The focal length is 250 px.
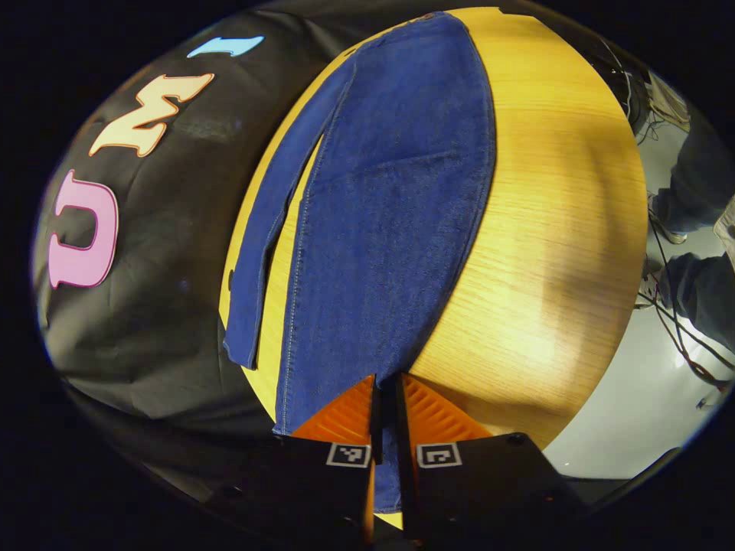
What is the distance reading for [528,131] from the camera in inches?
3.42

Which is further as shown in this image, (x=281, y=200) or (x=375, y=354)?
(x=281, y=200)

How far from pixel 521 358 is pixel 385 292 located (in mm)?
85

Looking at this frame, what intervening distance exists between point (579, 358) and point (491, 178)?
103 mm

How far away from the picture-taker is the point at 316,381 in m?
0.181

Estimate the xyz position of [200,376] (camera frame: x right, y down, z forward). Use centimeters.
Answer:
(-52.2, 34.1, 56.1)

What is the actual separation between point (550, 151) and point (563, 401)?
0.131m

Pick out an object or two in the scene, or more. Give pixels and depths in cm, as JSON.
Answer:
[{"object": "blue jeans", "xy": [396, 214], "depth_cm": 14.7}, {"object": "round wooden table", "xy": [564, 230], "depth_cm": 7.6}]

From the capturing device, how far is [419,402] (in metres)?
0.094

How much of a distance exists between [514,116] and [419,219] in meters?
0.094

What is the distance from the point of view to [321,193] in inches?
8.52

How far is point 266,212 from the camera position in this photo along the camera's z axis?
1.192 ft

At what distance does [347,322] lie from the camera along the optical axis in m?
0.163

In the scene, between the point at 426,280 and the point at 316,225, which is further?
the point at 316,225

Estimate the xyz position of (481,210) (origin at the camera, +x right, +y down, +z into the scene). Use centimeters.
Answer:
(5.4, -3.6, 10.4)

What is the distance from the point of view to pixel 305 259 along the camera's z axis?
0.215 m

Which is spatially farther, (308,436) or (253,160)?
(253,160)

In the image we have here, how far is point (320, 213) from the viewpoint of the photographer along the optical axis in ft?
0.696
